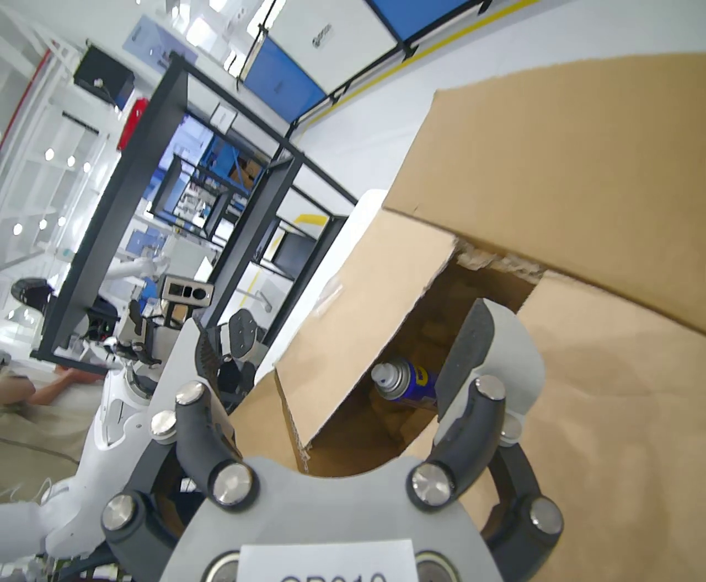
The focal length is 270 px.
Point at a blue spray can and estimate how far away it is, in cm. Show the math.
Position in the image: (400, 381)
Edges: (400, 403), (408, 361)
Apparent span = √((408 - 400)² + (403 - 361)²) = 43 px
Real span ≈ 3.9 cm
Distance from the camera = focal length × real span / apparent span = 270 × 3.9 / 43 = 24.5 cm
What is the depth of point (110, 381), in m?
0.35
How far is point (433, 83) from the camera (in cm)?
172.4
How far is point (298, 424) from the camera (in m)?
0.25
